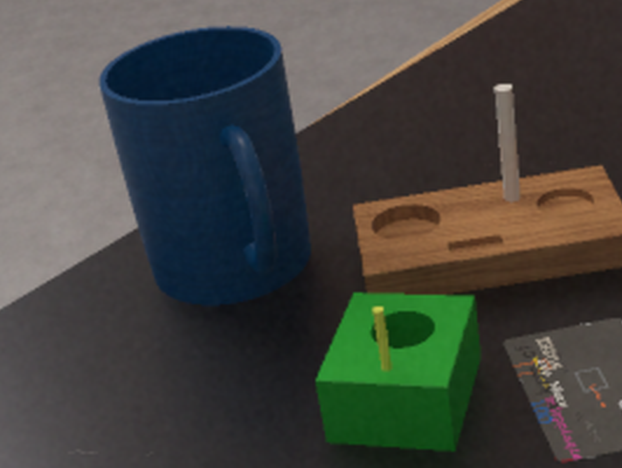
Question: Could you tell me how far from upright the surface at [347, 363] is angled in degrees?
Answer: 90

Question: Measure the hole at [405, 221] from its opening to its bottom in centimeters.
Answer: 0.9

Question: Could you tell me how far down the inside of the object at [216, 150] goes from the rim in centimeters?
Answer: 10.8

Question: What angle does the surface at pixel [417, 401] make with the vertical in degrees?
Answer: 0

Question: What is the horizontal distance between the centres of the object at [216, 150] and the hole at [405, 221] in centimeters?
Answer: 9.3

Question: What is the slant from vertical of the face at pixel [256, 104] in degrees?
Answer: 0

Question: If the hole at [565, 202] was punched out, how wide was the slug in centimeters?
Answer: 2.8

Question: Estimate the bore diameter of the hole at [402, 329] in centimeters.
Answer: 2.7

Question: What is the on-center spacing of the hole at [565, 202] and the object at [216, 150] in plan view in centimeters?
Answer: 17.2

